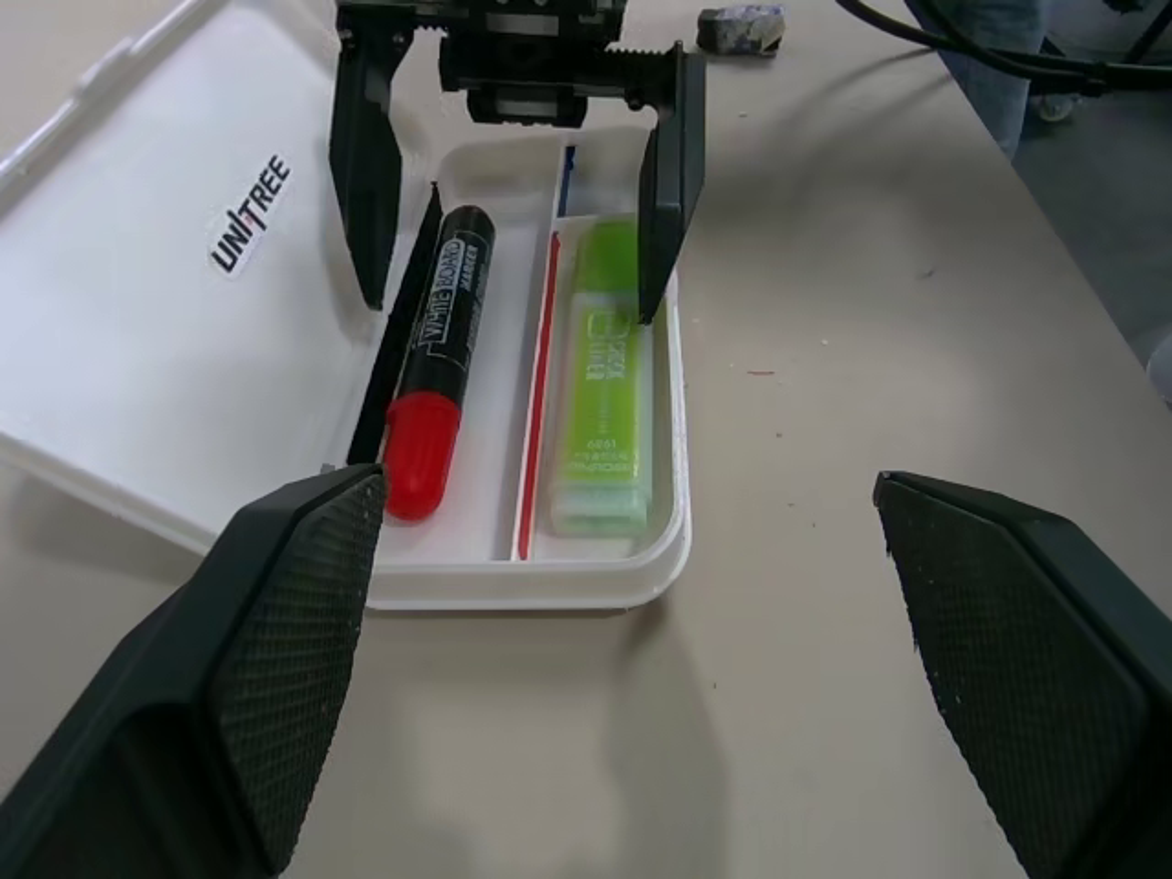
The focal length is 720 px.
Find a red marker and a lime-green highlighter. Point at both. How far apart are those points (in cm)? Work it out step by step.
Red marker: pixel (431, 356), depth ≈ 19.9 cm
Lime-green highlighter: pixel (605, 374), depth ≈ 18.8 cm
Gap across the image ≈ 4.8 cm
Depth gap = 19.9 − 18.8 = 1.1 cm
Distance = √(gap across the image² + depth gap²) = √(4.8² + 1.1²) = 4.9 cm
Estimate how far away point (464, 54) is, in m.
0.20
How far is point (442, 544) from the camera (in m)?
0.18
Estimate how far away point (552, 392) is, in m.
0.20
